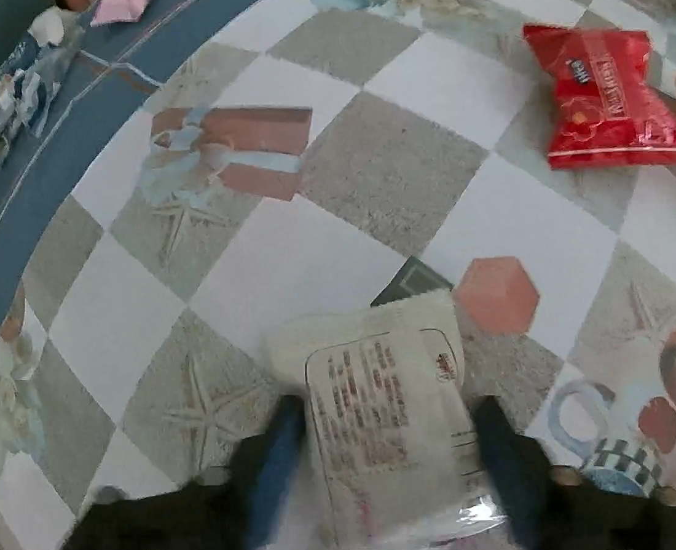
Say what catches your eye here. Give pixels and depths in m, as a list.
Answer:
- white snack packet (381,402): 0.111 m

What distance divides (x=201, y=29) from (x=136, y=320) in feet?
0.630

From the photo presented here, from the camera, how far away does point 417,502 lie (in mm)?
94

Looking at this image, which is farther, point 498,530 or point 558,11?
point 558,11

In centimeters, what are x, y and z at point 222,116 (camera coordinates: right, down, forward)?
(-5.9, -7.9, 17.1)

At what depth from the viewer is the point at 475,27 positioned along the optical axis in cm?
17.3

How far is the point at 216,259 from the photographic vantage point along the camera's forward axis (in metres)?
0.147

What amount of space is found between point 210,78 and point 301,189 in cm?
10.1

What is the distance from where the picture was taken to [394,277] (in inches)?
5.30

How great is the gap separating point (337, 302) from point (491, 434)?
0.069 m

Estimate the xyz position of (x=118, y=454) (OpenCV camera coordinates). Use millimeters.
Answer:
(-96, 72, 128)

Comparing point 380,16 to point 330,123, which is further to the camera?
point 380,16

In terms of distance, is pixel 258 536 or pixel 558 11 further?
pixel 558 11

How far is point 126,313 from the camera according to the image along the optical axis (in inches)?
5.75

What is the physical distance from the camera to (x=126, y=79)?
0.656 feet

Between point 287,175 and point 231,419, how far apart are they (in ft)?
0.324

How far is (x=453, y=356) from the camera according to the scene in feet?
0.376

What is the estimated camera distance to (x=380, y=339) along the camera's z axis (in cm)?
12.2
